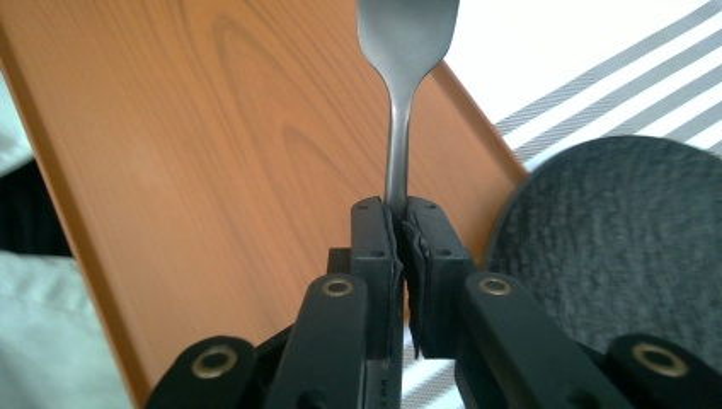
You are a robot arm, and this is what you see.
**Question:** Could you estimate how far the point at (717, 181) is from the camera? Round it.
**Answer:** 0.23 m

**Question:** Where along the depth axis is the point at (596, 309), counting from the camera? Round it.
**Answer:** 0.22 m

**Question:** From the camera's point of view, is the point at (150, 345) or the point at (559, 121) farther away?
**Answer:** The point at (559, 121)

**Question:** Depth estimate for the point at (429, 183), please. Round it.
**Answer:** 0.25 m

**Question:** Can you estimate how far the point at (717, 181) is from the point at (559, 121)? Round it.
**Answer:** 0.10 m

**Question:** What distance separates the point at (622, 147) from the camera? Round it.
**Answer:** 0.23 m

**Question:** Estimate the camera's range to the point at (588, 186). Round it.
**Answer:** 0.23 m

**Question:** Tell me how far it is between the point at (596, 309) and the point at (150, 345). Round it.
**Answer:** 0.26 m

